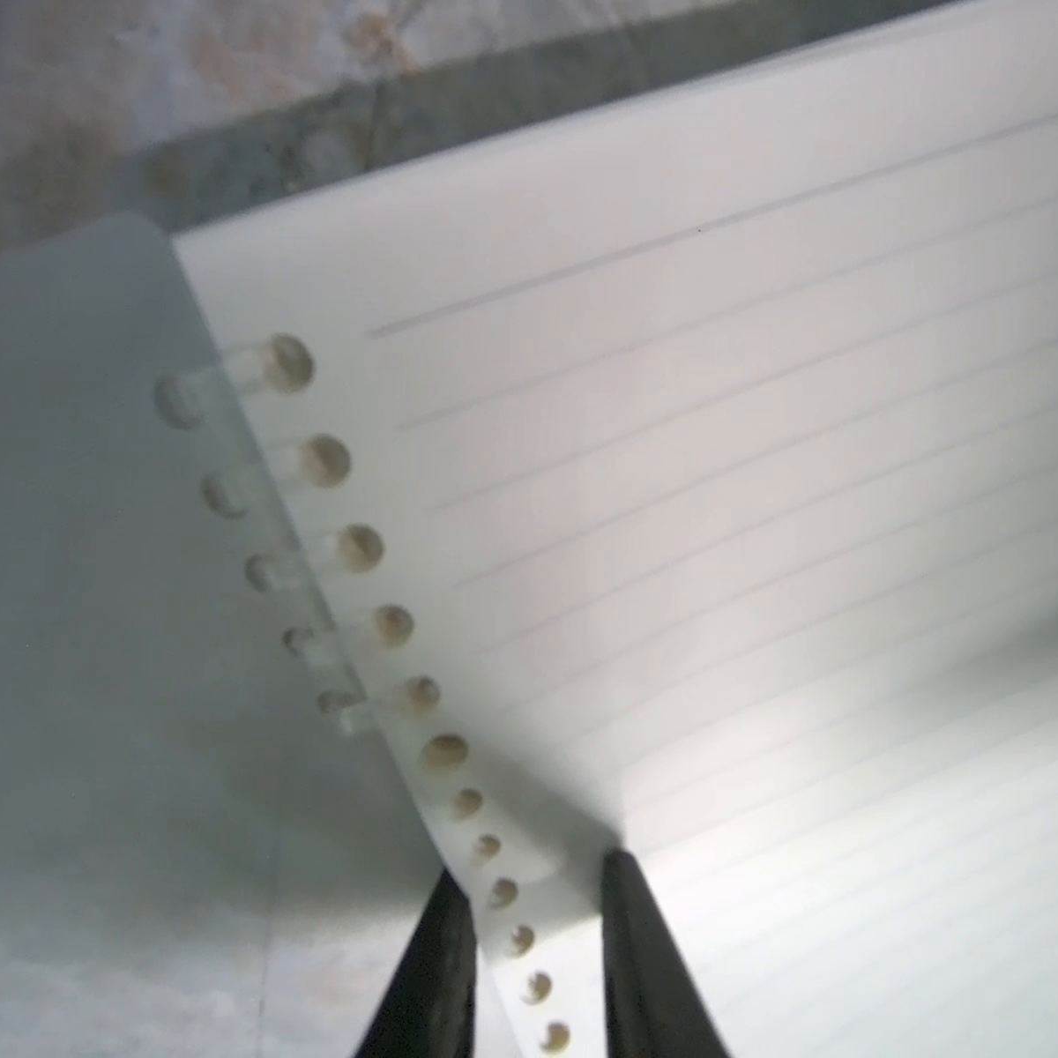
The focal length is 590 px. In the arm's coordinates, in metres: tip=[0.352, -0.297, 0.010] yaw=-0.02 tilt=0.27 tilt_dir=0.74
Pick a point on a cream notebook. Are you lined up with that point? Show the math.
Cream notebook: pixel (709, 428)
Spot straight below the gripper: (534, 854)
Offset right in the picture ≈ 0.023 m
Offset up in the picture ≈ 0.065 m
Picture right, in the arm's axes = (cos(yaw), sin(yaw)) = (cos(-0.02), sin(-0.02)) = (1.000, -0.020)
Picture up, in the arm's axes = (-sin(yaw), cos(yaw)) = (0.020, 1.000)
Move = offset right × picture right + offset up × picture up = 0.023 × (1.000, -0.020) + 0.065 × (0.020, 1.000) = (0.024, 0.065) m
New position = tip + move = (0.352, -0.297) + (0.024, 0.065) = (0.376, -0.232) m
Distance to move = √(0.024² + 0.065²) = 0.069 m
Lined up (within 0.02 m)? 0.069 ≥ 0.02, so no
